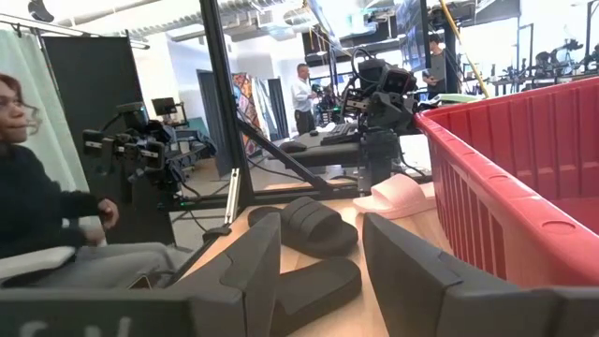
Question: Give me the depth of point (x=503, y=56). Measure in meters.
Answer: 4.37

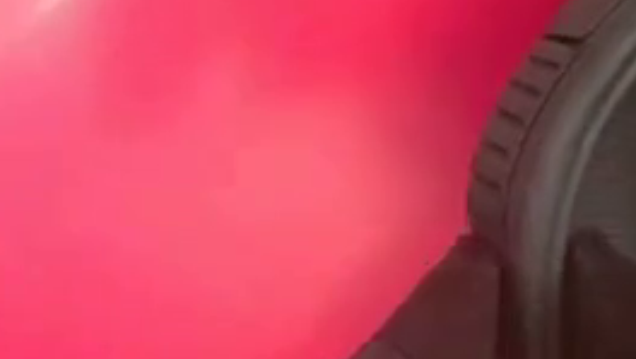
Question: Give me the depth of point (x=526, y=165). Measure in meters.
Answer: 0.09

